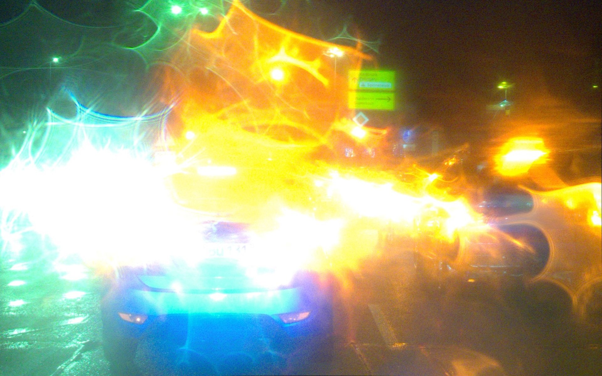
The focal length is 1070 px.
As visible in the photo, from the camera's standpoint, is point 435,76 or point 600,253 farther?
point 435,76

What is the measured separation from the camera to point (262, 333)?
760 cm

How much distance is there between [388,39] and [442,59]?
9.11 feet

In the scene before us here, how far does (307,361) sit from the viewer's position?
7646 millimetres

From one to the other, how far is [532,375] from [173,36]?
753 inches

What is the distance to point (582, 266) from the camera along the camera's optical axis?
38.6ft

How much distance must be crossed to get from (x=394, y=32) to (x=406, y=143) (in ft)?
21.4

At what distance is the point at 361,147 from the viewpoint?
5240 cm

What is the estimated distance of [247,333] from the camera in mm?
7629

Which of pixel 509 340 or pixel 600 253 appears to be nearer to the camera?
pixel 509 340

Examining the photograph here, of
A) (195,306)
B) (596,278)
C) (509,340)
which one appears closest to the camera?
(195,306)

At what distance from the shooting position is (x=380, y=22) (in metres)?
51.9

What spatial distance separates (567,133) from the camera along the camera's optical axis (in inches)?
463

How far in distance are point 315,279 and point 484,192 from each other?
4616 millimetres

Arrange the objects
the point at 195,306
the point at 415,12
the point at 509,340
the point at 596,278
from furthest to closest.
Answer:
the point at 415,12, the point at 596,278, the point at 509,340, the point at 195,306

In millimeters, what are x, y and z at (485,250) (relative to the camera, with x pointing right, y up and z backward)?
(2052, -729, -11834)

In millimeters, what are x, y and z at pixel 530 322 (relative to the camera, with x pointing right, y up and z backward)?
(2389, -1418, -11073)

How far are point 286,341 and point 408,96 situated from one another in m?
45.2

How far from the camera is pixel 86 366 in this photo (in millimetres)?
7618

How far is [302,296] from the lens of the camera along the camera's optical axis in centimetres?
773

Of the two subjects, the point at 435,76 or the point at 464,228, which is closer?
the point at 464,228

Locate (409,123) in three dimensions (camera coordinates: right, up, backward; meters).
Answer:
(4.97, 2.71, -48.37)

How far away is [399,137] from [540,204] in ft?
133
